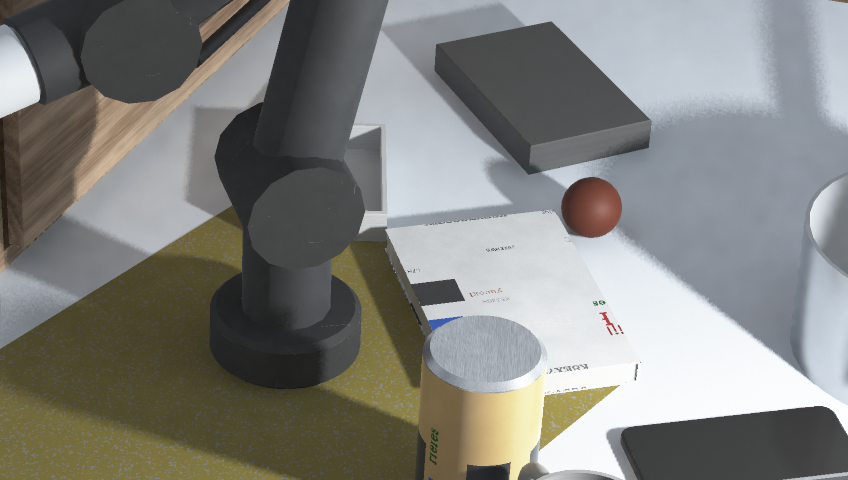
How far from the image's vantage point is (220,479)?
1569 mm

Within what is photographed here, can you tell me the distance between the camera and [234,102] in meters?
1.933

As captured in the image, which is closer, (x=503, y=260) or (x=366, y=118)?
(x=503, y=260)

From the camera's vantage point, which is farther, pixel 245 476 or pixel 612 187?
pixel 612 187

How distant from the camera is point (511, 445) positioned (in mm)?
1509

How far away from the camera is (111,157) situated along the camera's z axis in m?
1.816

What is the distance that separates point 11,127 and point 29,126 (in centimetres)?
1.5

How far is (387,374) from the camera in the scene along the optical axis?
166.4 centimetres

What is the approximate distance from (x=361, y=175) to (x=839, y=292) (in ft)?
1.284

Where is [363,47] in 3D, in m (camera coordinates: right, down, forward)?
(-0.036, -0.116, 1.540)

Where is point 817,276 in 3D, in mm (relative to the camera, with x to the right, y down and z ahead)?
(253, 23, 1645)

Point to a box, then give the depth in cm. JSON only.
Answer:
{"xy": [542, 97], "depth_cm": 191.3}

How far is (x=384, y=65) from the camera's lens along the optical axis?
1989mm

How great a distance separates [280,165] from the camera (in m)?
1.565

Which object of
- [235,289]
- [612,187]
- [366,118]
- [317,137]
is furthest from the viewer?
[366,118]

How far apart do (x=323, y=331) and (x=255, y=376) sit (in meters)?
0.052

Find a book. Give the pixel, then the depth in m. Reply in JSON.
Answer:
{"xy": [518, 288], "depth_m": 1.722}

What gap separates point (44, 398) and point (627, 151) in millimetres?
507

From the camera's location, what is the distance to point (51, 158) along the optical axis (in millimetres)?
1732
